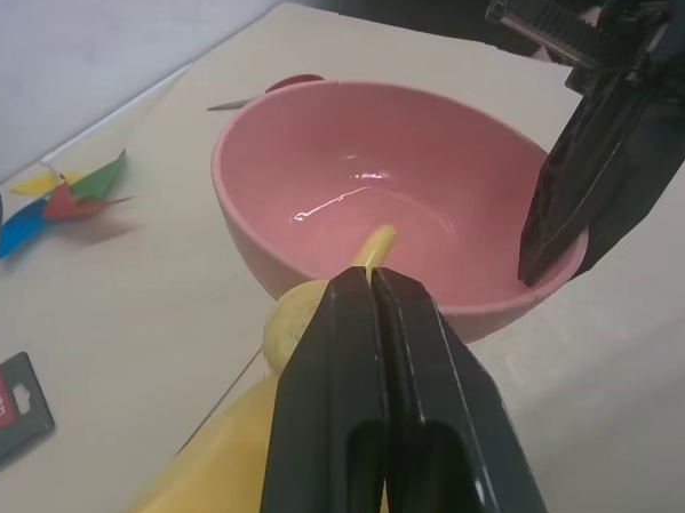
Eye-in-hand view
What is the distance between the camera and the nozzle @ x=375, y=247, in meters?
0.136 meters.
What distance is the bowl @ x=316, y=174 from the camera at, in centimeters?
21.4 centimeters.
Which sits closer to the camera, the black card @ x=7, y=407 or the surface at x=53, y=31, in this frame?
The black card @ x=7, y=407.
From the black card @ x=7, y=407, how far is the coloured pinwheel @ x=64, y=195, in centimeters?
20.1 centimeters.
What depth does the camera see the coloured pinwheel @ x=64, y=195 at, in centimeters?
41.8 centimeters.
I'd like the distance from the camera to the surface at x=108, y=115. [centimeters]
57.1 centimeters.
